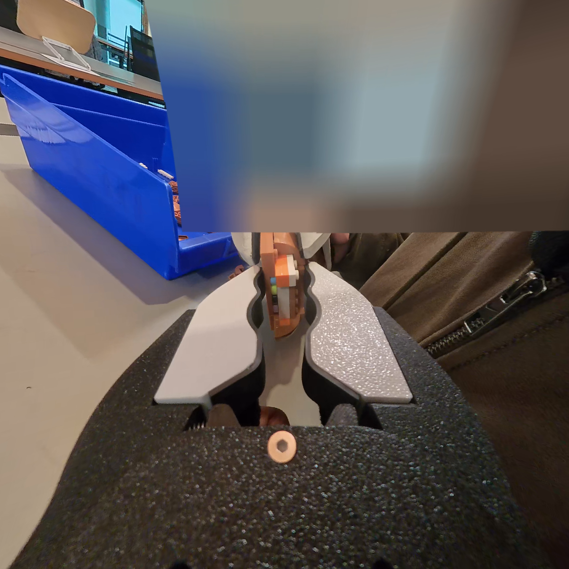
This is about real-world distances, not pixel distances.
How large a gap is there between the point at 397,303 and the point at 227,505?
24.6cm

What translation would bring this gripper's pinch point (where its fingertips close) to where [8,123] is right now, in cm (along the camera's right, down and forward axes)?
(-44.3, -25.0, 24.0)

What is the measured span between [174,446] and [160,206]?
189mm

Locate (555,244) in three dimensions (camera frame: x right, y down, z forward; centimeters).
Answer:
(16.9, -2.5, 14.8)

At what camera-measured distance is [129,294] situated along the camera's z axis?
215 millimetres

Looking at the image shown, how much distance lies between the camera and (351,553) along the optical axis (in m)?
0.037

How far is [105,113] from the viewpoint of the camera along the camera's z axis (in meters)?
0.345

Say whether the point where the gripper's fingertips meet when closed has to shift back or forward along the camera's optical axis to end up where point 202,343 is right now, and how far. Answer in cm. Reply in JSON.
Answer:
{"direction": "back", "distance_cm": 6.5}

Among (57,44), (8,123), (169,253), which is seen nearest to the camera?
(169,253)

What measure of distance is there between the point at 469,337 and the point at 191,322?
0.183m

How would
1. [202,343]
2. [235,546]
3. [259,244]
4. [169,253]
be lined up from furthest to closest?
[169,253] → [259,244] → [202,343] → [235,546]

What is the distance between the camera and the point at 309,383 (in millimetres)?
74

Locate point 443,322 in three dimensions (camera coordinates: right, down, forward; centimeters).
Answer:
(13.1, 3.1, 19.6)

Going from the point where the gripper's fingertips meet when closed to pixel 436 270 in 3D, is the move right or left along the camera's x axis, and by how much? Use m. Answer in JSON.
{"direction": "right", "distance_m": 0.144}

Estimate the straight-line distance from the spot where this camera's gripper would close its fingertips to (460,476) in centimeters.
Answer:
11.3

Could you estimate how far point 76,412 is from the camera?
13.9 cm

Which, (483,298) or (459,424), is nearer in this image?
(459,424)

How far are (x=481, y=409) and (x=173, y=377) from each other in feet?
0.562

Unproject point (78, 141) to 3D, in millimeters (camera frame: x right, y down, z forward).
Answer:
(-189, -131, 220)

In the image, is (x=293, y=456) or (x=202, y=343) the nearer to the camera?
(x=293, y=456)

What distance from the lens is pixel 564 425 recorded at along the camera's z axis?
4.39 inches

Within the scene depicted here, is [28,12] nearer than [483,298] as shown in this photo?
No

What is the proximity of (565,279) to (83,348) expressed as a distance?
0.306 metres

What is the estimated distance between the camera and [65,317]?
0.586 feet

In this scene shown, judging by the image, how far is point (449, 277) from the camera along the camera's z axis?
0.212 metres

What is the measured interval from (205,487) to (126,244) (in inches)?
10.92

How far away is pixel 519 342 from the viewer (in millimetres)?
141
